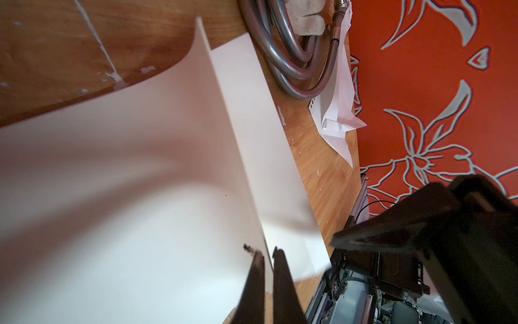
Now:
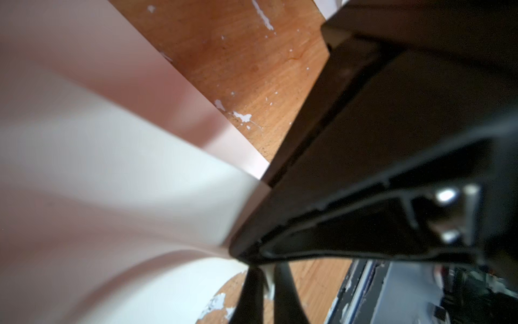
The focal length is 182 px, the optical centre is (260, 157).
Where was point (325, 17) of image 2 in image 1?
[313, 119]
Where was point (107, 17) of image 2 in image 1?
[201, 110]
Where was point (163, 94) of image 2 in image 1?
[218, 161]
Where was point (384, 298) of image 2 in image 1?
out of view
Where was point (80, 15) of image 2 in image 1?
[189, 108]
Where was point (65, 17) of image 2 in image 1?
[181, 109]
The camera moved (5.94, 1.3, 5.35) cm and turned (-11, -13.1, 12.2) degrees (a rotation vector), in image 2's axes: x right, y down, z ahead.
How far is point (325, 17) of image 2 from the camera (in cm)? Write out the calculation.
Match in image 1: (313, 119)
Lens distortion: small, but non-square pixels can throw off triangulation
Depth by eye ≈ 21.6 cm
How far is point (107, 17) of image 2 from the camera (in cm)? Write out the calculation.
Match in image 1: (201, 110)
Lens distortion: small, but non-square pixels can throw off triangulation
Depth by eye ≈ 9.9 cm
